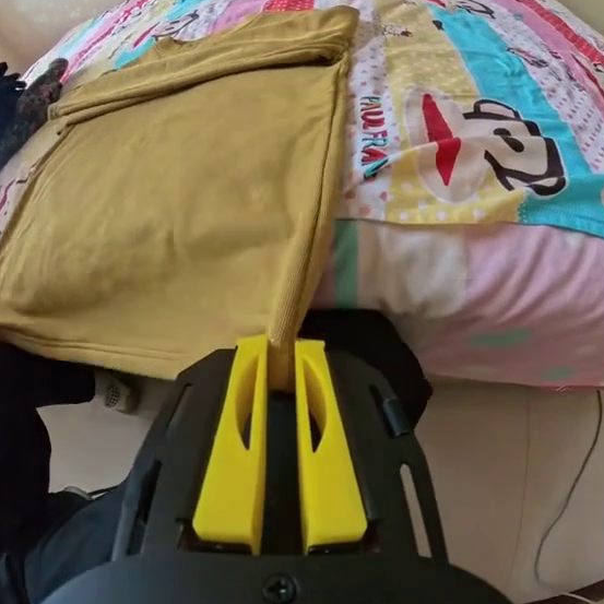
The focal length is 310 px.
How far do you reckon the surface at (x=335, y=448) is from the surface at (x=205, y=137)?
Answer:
about 33.5 cm
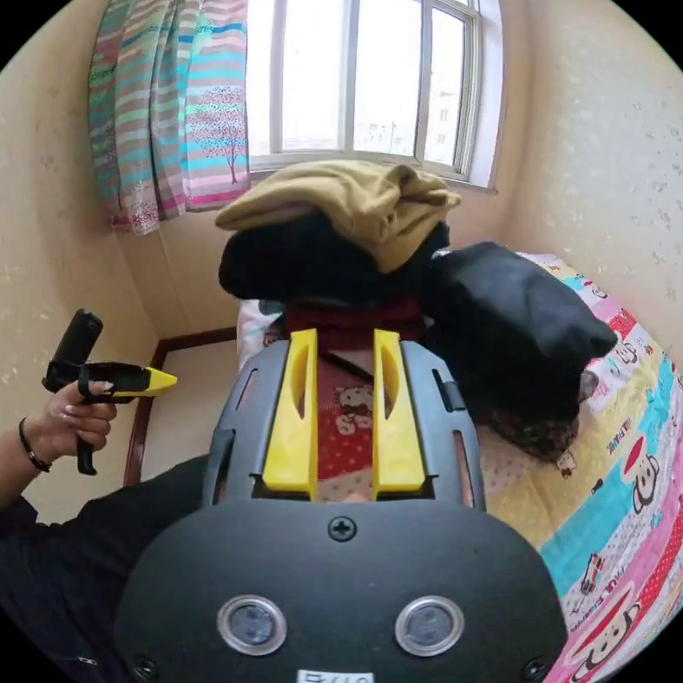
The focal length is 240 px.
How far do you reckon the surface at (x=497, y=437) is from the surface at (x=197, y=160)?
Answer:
about 127.8 cm
